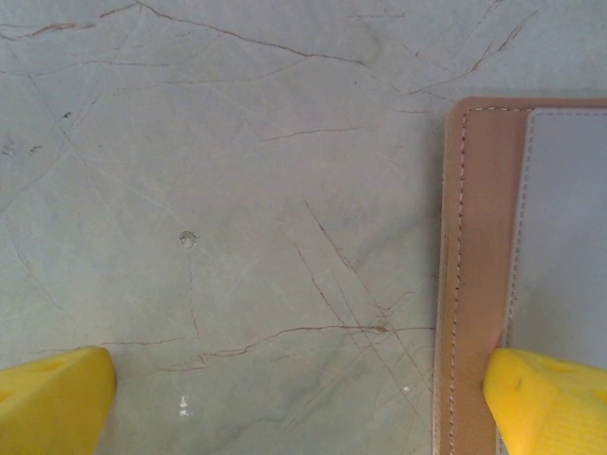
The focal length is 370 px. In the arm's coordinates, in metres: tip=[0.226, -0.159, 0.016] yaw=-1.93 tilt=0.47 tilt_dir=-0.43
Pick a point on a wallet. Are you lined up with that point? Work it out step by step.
Wallet: at (524, 282)
Going straight down, the gripper lands at: (300, 365)
Error right in the image ~ 0.056 m
Error up in the image ~ 0.021 m
Image right, in the arm's axes = (cos(yaw), sin(yaw)) = (cos(-1.93), sin(-1.93)) = (-0.352, -0.936)
Image up, in the arm's axes = (-sin(yaw), cos(yaw)) = (0.936, -0.352)
Move = error right * image right + error up * image up = 0.056 * (-0.352, -0.936) + 0.021 * (0.936, -0.352) = (0.000, -0.060) m
New position = tip + move = (0.226, -0.159) + (0.000, -0.060) = (0.226, -0.219) m
Distance to move = sqrt(0.000**2 + (-0.060)**2) = 0.060 m
Lined up (within 0.02 m)? 0.060 >= 0.02, so no
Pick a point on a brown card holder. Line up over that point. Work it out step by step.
Brown card holder: at (486, 127)
Going straight down, the gripper lands at: (300, 365)
Error right in the image ~ 0.046 m
Error up in the image ~ 0.060 m
Image right, in the arm's axes = (cos(yaw), sin(yaw)) = (cos(-1.93), sin(-1.93)) = (-0.352, -0.936)
Image up, in the arm's axes = (-sin(yaw), cos(yaw)) = (0.936, -0.352)
Move = error right * image right + error up * image up = 0.046 * (-0.352, -0.936) + 0.060 * (0.936, -0.352) = (0.040, -0.064) m
New position = tip + move = (0.226, -0.159) + (0.040, -0.064) = (0.266, -0.223) m
Distance to move = sqrt(0.040**2 + (-0.064)**2) = 0.075 m
Lined up to begin with (within 0.02 m)? 0.075 >= 0.02, so no
